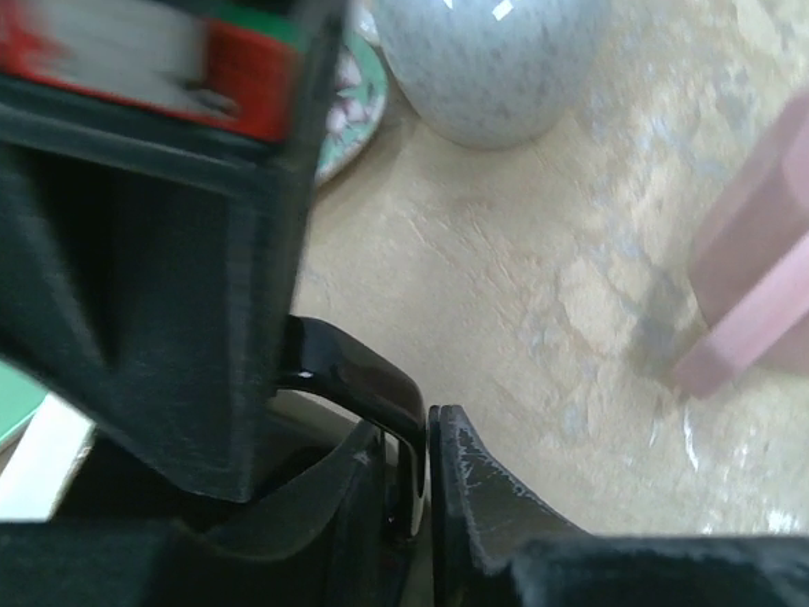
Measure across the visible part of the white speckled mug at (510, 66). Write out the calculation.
Physical size ~ 8.0 cm
Edges: (390, 66), (589, 66)
Size in pixels = 589 - 390 = 199 px
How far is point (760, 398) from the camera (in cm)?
22.4
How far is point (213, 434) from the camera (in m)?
0.091
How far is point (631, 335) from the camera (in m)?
0.237
